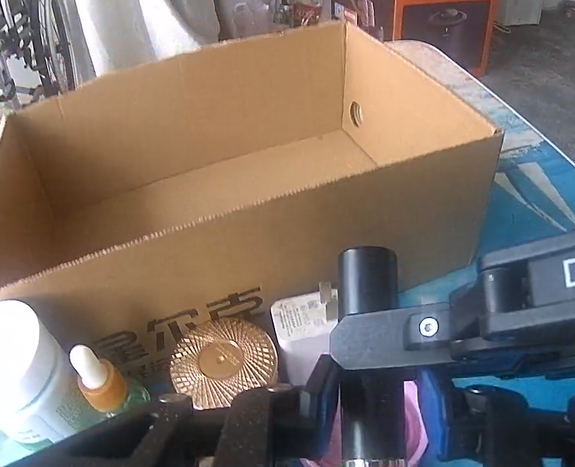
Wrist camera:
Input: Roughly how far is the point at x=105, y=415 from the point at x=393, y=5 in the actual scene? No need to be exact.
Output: Approximately 143 cm
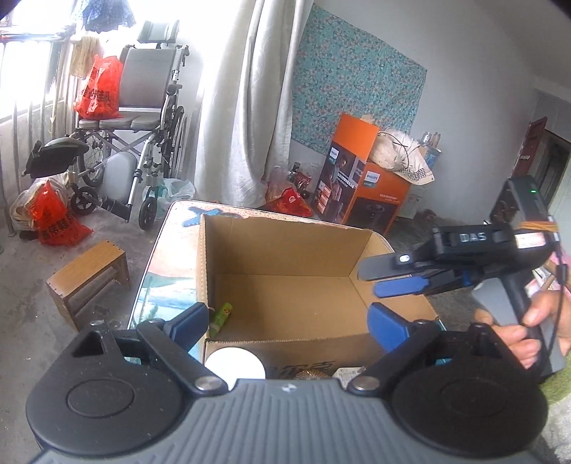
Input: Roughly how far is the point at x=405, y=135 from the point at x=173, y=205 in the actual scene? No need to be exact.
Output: Approximately 158 cm
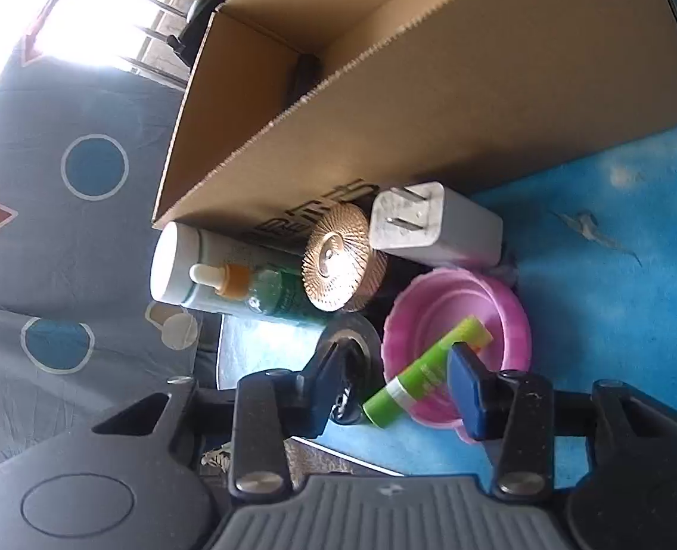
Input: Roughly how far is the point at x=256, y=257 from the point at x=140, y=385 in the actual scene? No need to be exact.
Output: Approximately 117 cm
